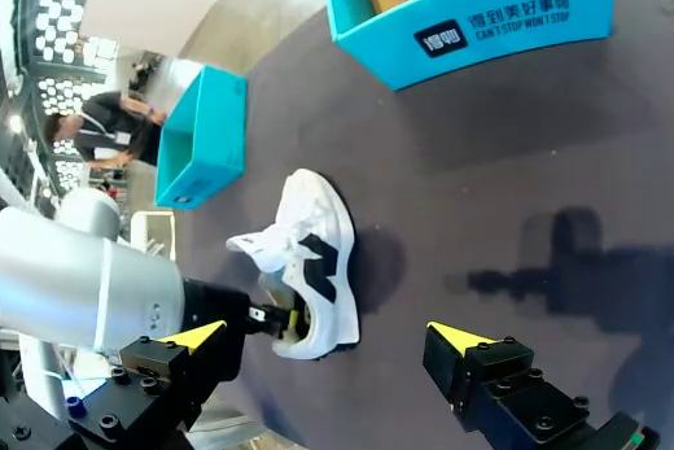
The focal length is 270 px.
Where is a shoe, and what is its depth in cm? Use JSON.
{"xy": [305, 249], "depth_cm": 36.7}
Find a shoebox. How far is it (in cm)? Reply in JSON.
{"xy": [204, 130], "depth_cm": 55.4}
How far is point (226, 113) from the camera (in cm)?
60.9
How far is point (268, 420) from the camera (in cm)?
54.5
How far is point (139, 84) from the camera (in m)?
5.219
